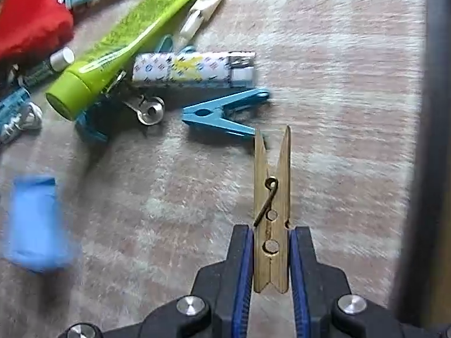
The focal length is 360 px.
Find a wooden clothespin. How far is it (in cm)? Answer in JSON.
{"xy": [271, 186], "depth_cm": 12.8}
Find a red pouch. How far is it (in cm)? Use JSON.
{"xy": [34, 25], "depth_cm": 27.7}
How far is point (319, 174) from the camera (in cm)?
19.5
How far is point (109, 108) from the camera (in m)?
0.252
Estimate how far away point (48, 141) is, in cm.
26.7
